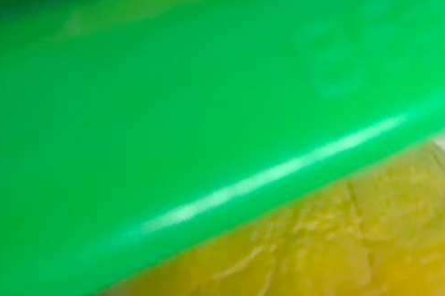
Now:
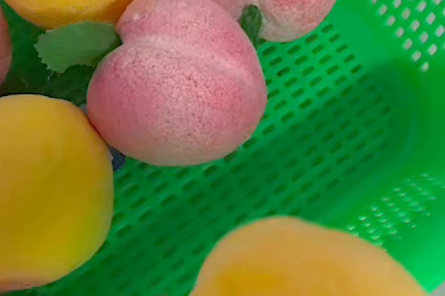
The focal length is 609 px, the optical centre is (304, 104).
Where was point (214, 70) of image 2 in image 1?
out of view
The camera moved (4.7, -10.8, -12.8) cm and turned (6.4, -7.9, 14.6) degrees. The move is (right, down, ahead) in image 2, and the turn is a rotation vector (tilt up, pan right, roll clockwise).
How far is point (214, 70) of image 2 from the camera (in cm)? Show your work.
In image 1: out of view, so can't triangulate
Depth ≈ 23.9 cm
